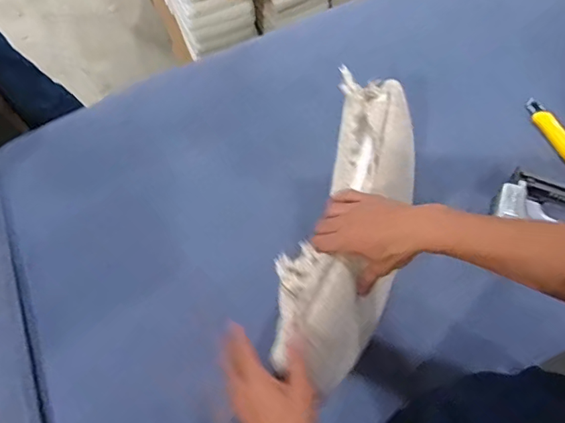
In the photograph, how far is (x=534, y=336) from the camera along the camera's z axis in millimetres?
693

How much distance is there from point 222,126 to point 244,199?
167 mm

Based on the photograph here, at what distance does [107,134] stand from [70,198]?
0.469 ft

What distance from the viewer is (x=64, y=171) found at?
2.889ft

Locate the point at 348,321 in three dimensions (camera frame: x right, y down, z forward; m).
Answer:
(0.083, 0.137, 0.592)

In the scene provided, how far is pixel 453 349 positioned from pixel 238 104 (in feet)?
1.894

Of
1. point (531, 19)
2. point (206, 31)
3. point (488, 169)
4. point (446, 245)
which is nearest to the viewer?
point (446, 245)

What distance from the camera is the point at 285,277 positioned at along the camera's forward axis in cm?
51.4

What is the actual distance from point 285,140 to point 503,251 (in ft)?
1.595

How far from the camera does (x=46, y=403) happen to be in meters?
0.707

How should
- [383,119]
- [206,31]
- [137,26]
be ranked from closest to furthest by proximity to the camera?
[383,119], [206,31], [137,26]

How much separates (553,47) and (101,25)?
1.791 metres

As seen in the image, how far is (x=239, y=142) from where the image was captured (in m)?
0.890

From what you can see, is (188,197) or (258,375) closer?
(258,375)

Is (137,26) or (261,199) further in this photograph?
(137,26)

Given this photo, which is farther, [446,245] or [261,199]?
[261,199]

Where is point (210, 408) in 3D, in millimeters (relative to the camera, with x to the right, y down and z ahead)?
(-103, 286, 698)

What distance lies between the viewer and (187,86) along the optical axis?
96.0 cm

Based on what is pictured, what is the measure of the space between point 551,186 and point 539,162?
5.0cm

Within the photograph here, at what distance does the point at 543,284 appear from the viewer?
17.89 inches

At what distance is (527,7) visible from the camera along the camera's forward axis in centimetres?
89.6

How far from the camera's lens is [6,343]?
2.437ft

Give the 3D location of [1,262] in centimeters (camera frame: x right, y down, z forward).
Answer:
(-45.9, 8.3, 79.9)
